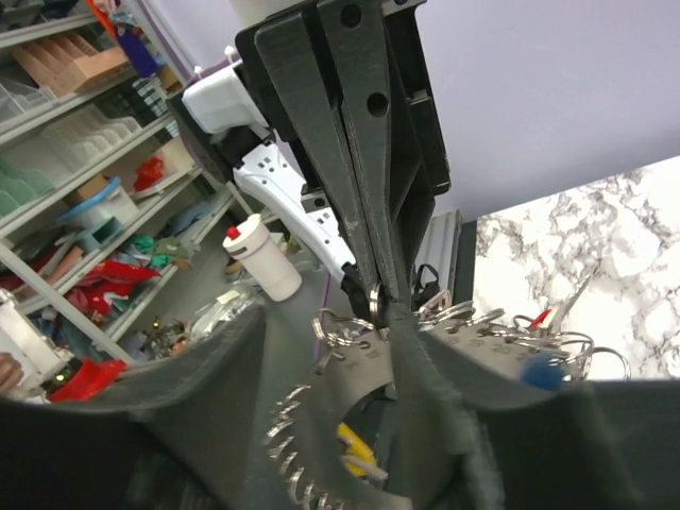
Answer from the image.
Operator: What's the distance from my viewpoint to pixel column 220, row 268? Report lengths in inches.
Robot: ~119.0 in
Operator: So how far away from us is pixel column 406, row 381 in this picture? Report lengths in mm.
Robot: ~101 mm
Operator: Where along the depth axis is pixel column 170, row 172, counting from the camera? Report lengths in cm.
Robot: ~245.0 cm
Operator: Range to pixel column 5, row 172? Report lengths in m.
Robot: ~1.782 m
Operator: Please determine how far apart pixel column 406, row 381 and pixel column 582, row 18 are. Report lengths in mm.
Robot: ~625 mm
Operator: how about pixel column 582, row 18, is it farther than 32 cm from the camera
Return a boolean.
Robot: True
